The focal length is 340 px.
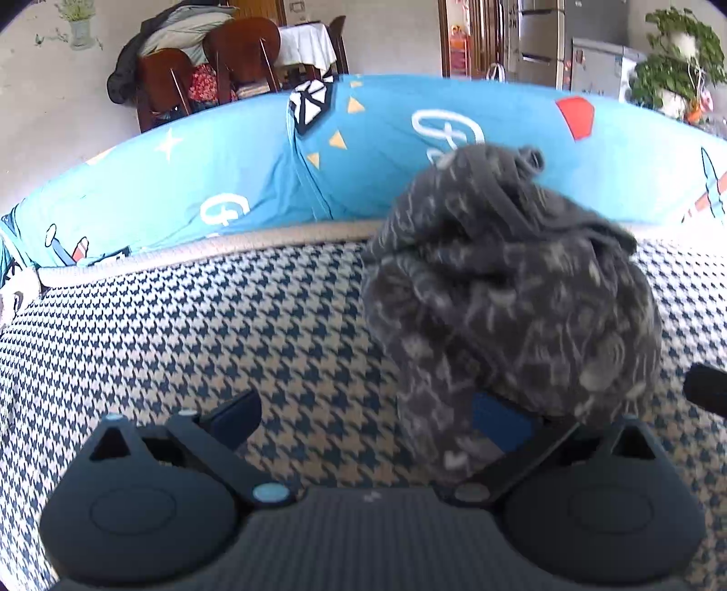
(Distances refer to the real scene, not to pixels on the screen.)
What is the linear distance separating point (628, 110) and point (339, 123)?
0.390 m

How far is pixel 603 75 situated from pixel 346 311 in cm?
191.6

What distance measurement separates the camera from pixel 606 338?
0.532ft

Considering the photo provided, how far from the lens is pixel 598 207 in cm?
35.4

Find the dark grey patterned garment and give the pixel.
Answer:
(505, 296)

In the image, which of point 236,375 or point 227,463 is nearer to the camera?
point 227,463

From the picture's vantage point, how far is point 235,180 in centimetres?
36.9

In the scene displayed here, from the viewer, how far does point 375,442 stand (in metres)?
0.224

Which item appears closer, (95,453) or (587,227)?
(95,453)

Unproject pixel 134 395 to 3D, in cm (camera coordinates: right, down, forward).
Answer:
(-22.9, 7.8, 26.4)

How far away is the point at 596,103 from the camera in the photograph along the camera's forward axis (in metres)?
0.299

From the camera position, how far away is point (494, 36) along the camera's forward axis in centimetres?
267.3

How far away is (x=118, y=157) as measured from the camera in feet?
1.159

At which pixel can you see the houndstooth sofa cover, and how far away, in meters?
(204, 328), 0.310 meters

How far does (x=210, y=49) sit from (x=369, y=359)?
63.03 inches

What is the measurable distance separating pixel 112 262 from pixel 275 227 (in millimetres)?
284

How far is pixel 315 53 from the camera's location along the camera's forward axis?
52.61 inches

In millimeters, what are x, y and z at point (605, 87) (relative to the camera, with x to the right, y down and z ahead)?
(1212, -1172, 1129)
